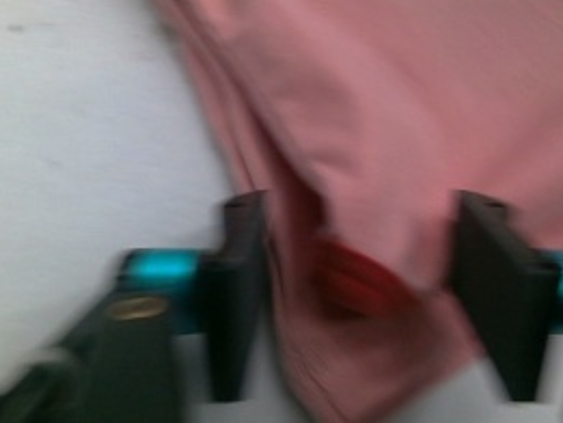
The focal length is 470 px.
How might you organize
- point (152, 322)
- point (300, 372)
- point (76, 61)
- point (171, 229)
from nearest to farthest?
point (152, 322), point (300, 372), point (171, 229), point (76, 61)

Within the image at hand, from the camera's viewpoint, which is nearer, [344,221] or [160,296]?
[160,296]

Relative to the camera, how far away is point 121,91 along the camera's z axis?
134mm

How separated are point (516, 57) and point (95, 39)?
14.2 centimetres

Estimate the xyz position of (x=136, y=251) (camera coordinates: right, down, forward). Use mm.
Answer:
(-24, 7, 81)

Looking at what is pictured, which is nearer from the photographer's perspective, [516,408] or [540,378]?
[540,378]

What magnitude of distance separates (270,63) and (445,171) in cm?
5.4

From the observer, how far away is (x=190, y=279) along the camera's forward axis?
7.5cm

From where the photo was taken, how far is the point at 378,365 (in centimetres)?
9.1

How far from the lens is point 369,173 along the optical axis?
100 mm

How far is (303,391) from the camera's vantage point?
9.0 centimetres

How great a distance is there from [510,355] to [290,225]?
0.165 ft

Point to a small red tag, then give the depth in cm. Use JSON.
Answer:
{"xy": [352, 279], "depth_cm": 9.1}

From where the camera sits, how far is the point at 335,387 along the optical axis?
0.285ft

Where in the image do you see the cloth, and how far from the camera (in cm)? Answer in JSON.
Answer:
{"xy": [510, 72], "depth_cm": 16.0}

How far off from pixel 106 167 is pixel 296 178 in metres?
0.05

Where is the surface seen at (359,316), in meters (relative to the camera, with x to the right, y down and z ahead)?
(0.016, 0.022, 0.096)

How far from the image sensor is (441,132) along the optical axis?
0.13 meters

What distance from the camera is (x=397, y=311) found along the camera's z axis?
0.319 feet
